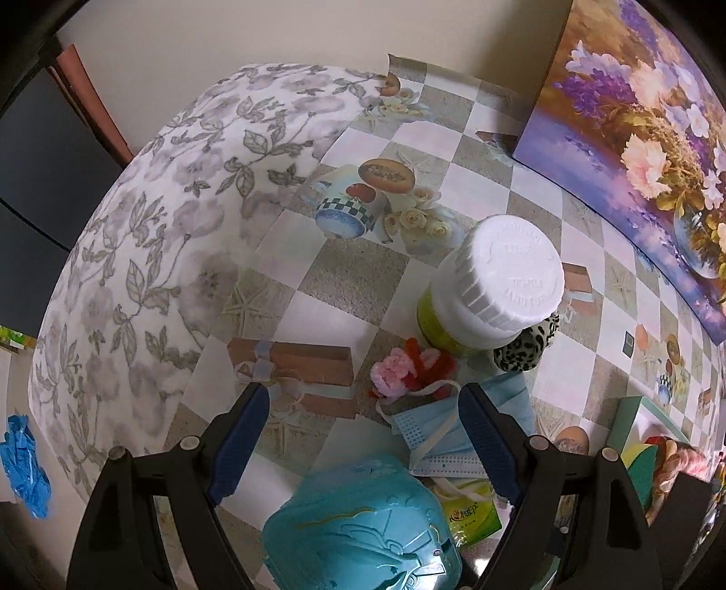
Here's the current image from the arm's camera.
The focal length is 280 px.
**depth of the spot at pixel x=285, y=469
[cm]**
17.0cm

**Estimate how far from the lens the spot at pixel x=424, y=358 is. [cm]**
16.6cm

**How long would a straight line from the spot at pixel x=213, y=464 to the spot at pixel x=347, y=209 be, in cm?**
21.0cm

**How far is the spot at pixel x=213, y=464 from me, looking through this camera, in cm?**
6.3cm

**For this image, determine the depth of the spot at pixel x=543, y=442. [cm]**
6.8cm

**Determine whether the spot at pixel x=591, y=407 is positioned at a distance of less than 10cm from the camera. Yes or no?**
no

